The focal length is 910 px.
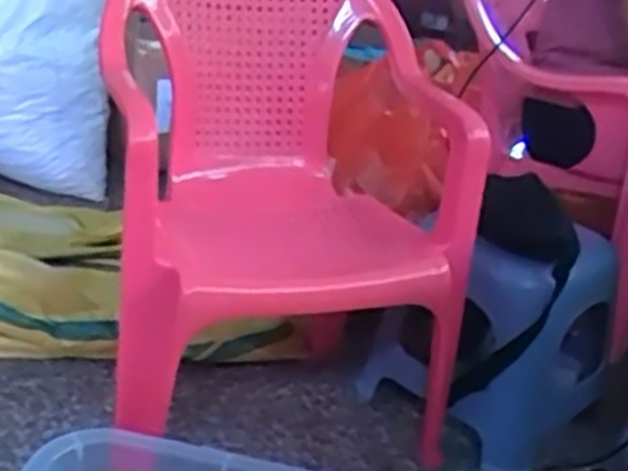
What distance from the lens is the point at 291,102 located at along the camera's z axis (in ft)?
4.792

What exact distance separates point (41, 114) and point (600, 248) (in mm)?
1366

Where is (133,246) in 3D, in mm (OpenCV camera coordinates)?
(-213, 13, 1080)

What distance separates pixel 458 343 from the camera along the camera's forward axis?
136.2 cm

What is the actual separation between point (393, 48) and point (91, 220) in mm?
865

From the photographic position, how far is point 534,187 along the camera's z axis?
53.39 inches

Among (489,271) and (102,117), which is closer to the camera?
(489,271)

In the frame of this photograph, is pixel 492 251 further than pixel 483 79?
No

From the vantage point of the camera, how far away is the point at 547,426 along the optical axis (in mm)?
1454

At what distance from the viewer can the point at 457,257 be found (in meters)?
1.305

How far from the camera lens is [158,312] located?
107.9 cm

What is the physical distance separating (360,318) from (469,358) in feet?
0.779

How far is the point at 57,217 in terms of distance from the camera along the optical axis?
6.493 feet

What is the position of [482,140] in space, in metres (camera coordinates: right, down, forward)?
(0.240, -0.135, 1.292)

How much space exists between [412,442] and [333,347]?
27.7 cm

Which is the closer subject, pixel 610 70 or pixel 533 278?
pixel 533 278

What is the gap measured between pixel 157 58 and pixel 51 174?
0.381m

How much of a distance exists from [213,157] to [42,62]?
0.939 meters

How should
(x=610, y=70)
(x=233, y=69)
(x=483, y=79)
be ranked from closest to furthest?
(x=233, y=69)
(x=610, y=70)
(x=483, y=79)

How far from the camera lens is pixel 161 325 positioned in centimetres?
107.6

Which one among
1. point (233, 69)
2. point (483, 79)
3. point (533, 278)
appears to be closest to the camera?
point (533, 278)

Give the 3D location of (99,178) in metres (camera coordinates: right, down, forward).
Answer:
(-0.532, -0.142, 2.267)

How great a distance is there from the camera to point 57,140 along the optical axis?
2.226m
